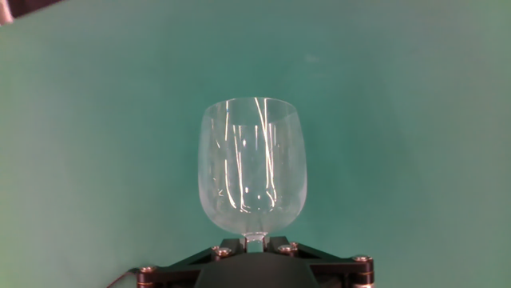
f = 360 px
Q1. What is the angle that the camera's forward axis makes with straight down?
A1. About 6°

